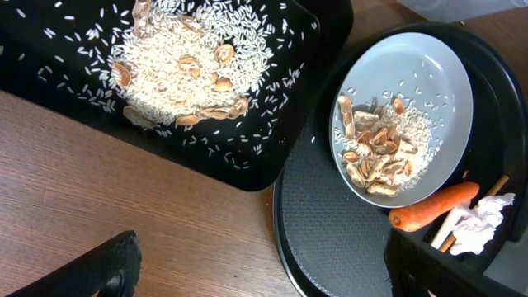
Compared with the jaws, is the shallow black tray at pixel 318,49 on the left or the right? Confirmed: right.
Robot self-check: advance 100 mm in gripper direction; still short of the shallow black tray at pixel 318,49? (yes/no) yes
up or down, end-effector frame, gripper line to the shallow black tray at pixel 318,49, how far
(in mm) Moving 44 mm up aligns it.
